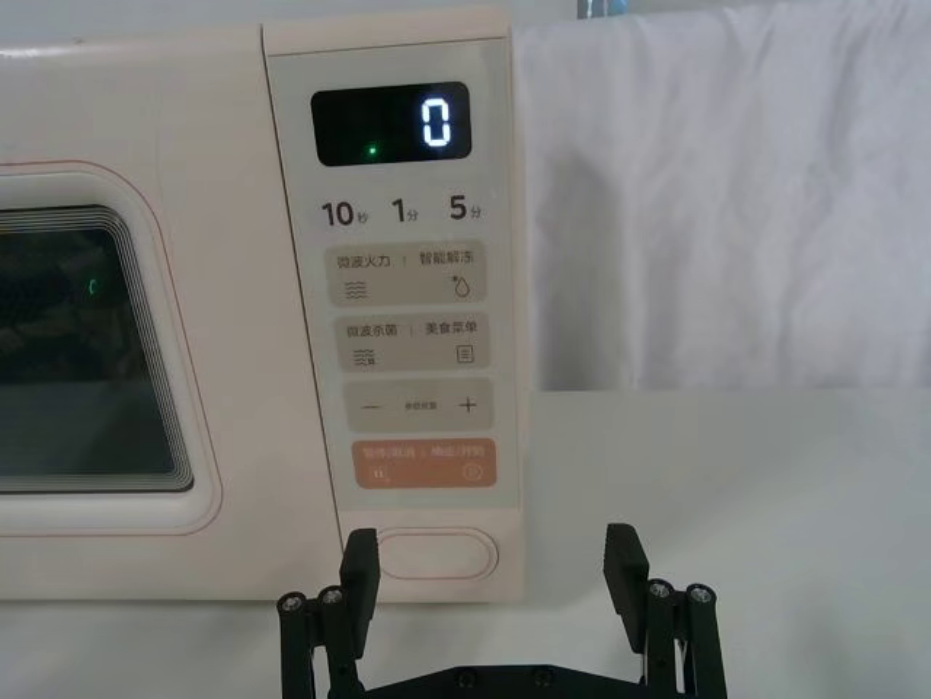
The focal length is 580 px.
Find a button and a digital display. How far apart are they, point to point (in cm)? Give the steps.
Button: at (415, 554), depth ≈ 25.3 cm
Digital display: at (399, 123), depth ≈ 18.9 cm
Difference in the image plane ≈ 16.5 cm
Depth difference = 25.3 - 18.9 = 6.4 cm
Distance = √(difference in the image plane² + depth difference²) = √(16.5² + 6.4²) = 17.7 cm
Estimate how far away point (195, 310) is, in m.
0.219
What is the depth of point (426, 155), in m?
0.193
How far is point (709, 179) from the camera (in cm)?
50.7
